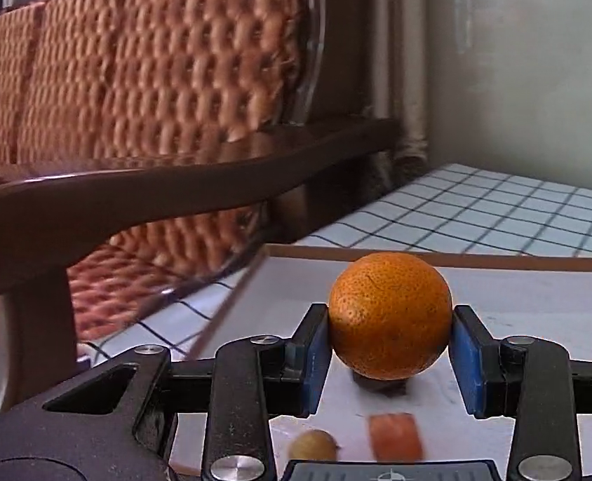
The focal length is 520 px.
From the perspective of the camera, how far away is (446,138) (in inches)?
29.64

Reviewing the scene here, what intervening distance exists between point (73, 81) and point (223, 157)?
726 mm

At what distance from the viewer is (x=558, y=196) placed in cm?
57.6

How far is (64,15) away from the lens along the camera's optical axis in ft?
3.64

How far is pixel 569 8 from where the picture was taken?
564 millimetres

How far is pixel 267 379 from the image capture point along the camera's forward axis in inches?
4.09

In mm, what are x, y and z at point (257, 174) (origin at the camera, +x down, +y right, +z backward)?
(-65, -39, -526)

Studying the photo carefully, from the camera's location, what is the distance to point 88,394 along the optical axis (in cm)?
8.7

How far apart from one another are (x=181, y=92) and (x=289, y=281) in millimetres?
503

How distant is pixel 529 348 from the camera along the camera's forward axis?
0.308 feet

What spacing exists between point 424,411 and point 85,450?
239mm

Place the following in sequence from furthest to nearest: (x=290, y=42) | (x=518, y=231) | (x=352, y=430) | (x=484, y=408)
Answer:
1. (x=290, y=42)
2. (x=518, y=231)
3. (x=352, y=430)
4. (x=484, y=408)

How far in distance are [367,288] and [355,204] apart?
1.938ft

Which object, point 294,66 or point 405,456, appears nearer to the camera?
point 405,456

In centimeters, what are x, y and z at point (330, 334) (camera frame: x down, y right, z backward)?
(2.5, 0.9, -13.9)

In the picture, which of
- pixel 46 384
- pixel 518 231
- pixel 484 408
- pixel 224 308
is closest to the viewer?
pixel 484 408

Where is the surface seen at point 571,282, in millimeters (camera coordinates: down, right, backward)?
(33, 190, -330)

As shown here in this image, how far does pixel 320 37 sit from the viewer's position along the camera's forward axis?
2.084 ft

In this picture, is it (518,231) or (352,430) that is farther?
(518,231)

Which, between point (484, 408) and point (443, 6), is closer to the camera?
point (484, 408)

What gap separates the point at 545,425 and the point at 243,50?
0.69 m

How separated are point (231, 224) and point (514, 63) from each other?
447 millimetres

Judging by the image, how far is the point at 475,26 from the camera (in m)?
0.66
